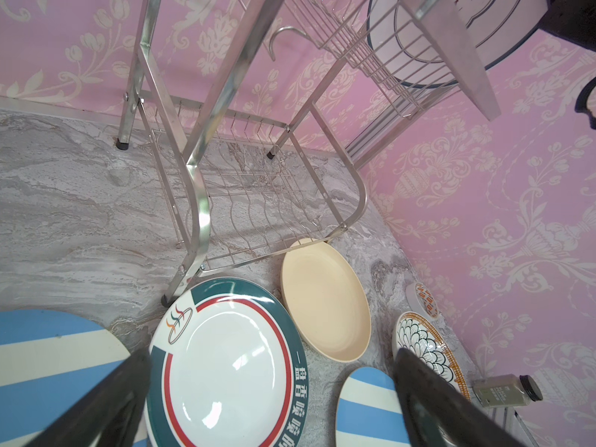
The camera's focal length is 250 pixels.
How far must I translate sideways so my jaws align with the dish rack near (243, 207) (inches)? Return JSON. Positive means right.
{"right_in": -1.8}
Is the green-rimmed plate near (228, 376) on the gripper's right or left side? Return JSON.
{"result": "left"}
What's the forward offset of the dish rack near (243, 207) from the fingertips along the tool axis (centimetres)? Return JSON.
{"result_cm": 35.7}
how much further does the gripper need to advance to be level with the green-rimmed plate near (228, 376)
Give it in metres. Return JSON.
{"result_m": 0.125}
